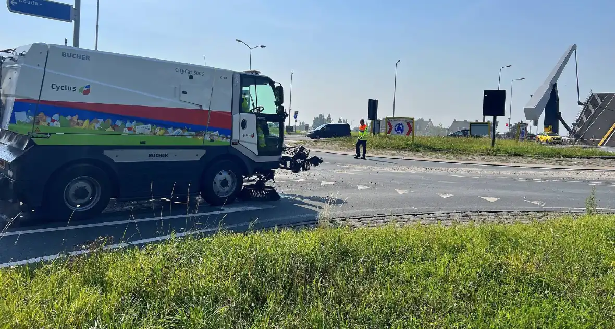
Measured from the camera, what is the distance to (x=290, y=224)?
24.6ft

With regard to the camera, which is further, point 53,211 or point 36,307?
point 53,211

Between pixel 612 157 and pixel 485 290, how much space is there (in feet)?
86.9

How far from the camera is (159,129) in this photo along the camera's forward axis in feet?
26.8

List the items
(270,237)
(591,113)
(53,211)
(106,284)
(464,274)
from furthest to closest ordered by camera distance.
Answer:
(591,113) > (53,211) > (270,237) > (464,274) > (106,284)

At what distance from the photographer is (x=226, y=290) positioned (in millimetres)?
3699

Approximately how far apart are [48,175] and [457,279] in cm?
605

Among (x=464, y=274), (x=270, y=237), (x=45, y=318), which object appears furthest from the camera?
(x=270, y=237)

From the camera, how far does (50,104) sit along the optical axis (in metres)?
6.93

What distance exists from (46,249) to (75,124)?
7.55ft

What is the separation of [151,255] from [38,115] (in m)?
3.85

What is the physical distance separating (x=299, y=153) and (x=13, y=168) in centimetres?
609

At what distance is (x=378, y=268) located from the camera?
454 centimetres

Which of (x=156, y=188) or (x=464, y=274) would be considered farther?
(x=156, y=188)

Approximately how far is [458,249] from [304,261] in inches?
81.3

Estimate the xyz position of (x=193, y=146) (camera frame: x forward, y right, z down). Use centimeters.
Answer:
(866, -217, -34)

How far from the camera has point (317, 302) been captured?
3.65 metres

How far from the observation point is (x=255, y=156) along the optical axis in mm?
9672

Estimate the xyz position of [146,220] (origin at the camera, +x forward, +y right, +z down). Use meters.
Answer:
(7.52, -2.67, 0.93)

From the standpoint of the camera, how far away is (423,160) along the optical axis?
2273 cm

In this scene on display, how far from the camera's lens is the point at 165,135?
825 centimetres

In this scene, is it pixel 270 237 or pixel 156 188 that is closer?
pixel 270 237

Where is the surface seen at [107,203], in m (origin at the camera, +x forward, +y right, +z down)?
(7.57, -3.34, 0.66)
